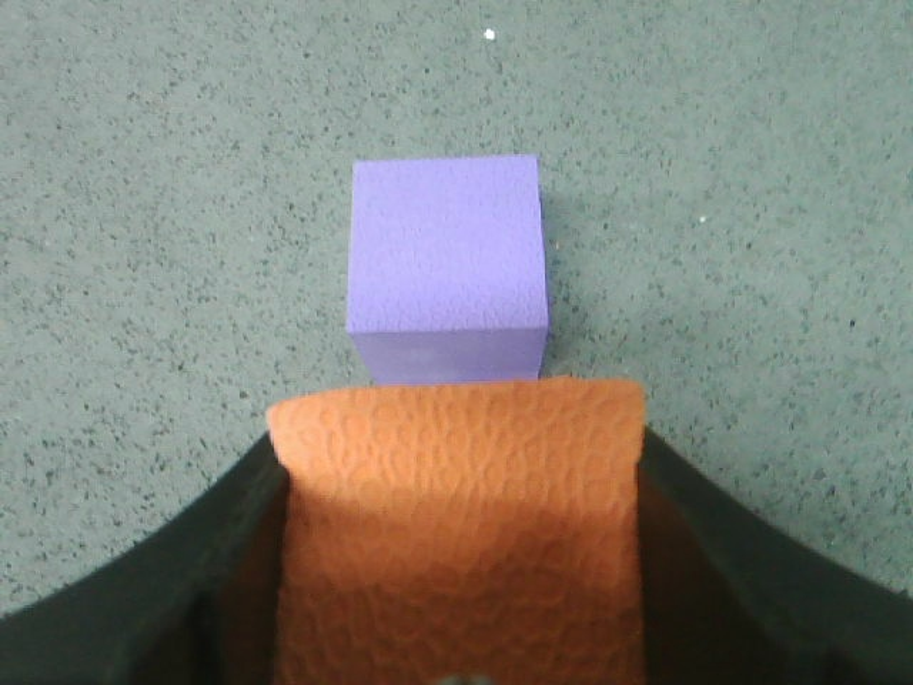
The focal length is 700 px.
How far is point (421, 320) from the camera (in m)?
0.207
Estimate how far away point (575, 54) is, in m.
0.318
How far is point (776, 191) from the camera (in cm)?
28.5
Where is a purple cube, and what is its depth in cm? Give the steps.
Location: (448, 298)
Edges: (349, 274), (544, 266)
Apparent size = √((544 - 349)² + (274 - 266)²) = 195 px
True size ≈ 6.0 cm
Depth = focal length · true size / apparent size = 700 · 6.0 / 195 = 21.5 cm
